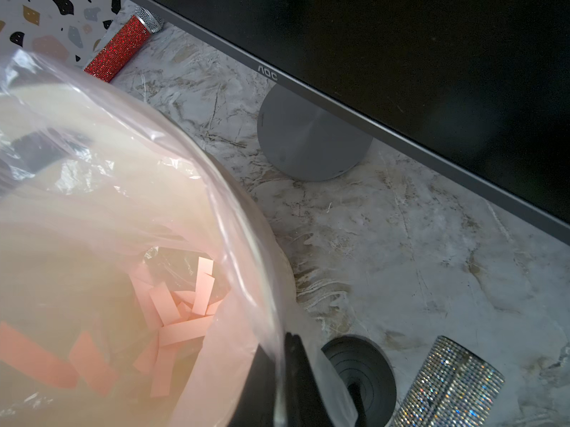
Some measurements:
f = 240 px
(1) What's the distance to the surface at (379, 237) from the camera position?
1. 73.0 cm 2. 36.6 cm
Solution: 2
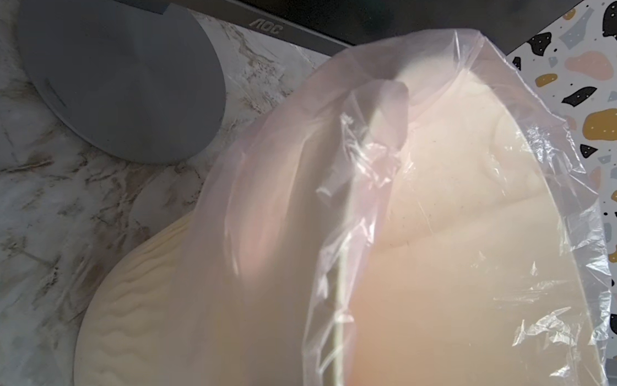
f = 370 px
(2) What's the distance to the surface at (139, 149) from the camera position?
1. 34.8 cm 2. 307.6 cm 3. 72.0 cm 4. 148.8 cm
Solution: 1
